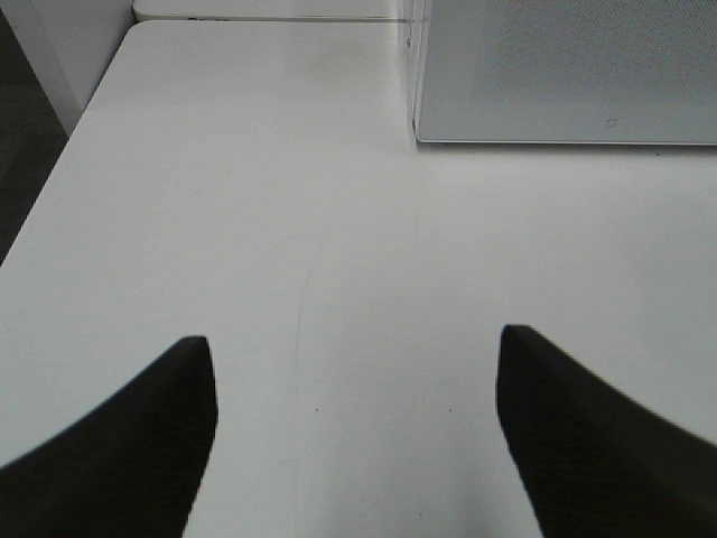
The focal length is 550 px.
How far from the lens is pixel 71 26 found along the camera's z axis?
56.0 centimetres

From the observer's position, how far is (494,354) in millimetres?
399

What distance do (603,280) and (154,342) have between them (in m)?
0.35

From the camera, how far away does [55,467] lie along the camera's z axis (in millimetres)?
73

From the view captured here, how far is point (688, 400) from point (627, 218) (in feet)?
0.54

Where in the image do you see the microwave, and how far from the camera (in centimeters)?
[560, 67], 45.5 centimeters

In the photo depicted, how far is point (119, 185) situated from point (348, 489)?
1.125ft

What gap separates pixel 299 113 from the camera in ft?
1.91

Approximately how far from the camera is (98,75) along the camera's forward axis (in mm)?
614

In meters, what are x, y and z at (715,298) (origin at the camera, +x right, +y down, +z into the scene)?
(0.274, 0.041, 0.426)

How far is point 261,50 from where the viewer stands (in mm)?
658

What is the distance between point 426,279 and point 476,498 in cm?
16.4

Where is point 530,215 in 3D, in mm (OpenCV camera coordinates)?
(152, -25, 484)

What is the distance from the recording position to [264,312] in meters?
0.42

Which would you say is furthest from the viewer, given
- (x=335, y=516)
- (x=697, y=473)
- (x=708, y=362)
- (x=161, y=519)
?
(x=708, y=362)

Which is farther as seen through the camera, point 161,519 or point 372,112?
point 372,112

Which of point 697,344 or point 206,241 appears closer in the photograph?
point 697,344

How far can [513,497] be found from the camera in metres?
0.34
